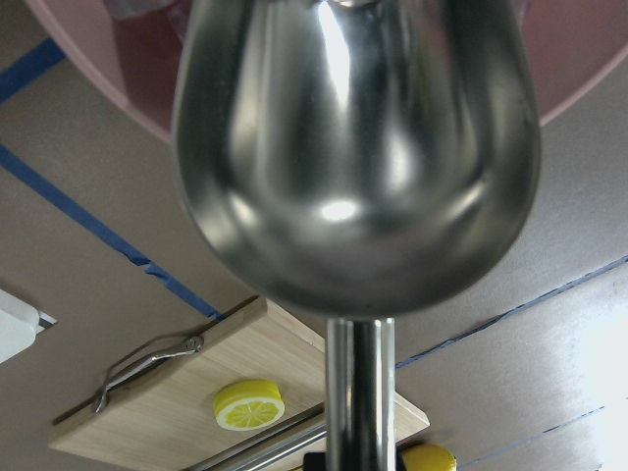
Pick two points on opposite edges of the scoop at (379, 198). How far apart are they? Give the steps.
Actual span ≈ 9.1 cm
Edges: (183, 198), (532, 198)
Span in pixels = 532 - 183 = 349 px
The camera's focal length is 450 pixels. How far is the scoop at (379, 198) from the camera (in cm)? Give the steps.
Distance = focal length · actual span / span in pixels = 450 · 9.1 / 349 = 11.7 cm
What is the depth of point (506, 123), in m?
0.118
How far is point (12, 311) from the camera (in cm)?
28.4
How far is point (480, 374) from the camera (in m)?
0.518
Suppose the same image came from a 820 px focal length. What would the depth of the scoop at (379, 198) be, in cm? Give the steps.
Distance = focal length · actual span / span in pixels = 820 · 9.1 / 349 = 21.4 cm
